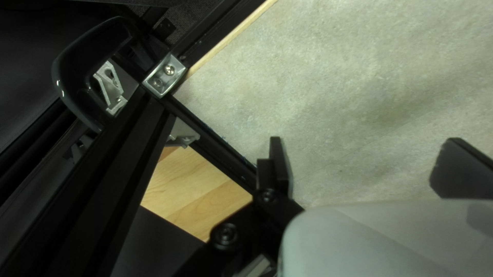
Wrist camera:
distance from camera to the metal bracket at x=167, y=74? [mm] Looks like 230mm.
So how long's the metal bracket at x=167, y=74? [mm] Roughly 34mm.
